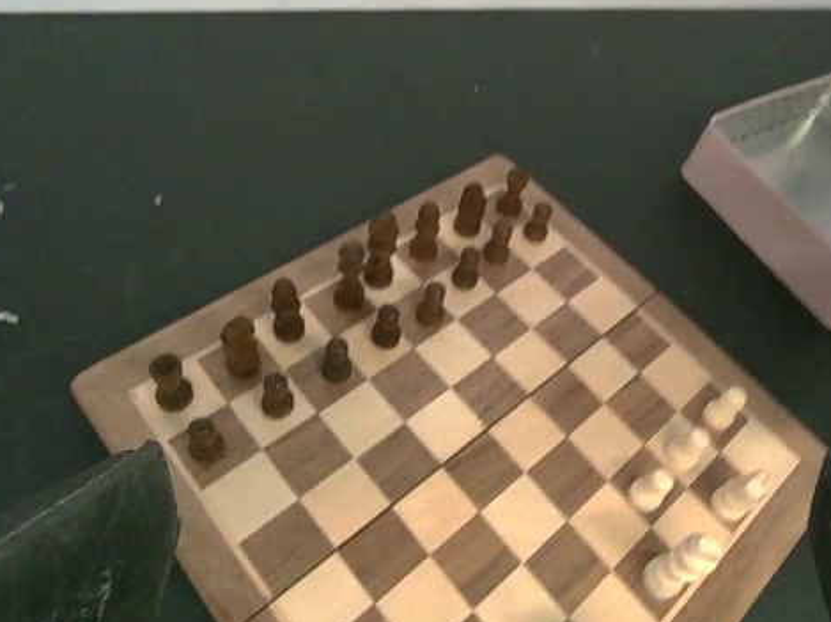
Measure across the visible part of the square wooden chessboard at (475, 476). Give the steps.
True span ~ 29.2 cm
Edges: (213, 616), (716, 348)
Span in pixels = sqrt((716 - 213)**2 + (616 - 348)**2) = 570 px
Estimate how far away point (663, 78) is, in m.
0.619
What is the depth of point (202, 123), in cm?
47.7
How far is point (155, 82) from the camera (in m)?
0.493
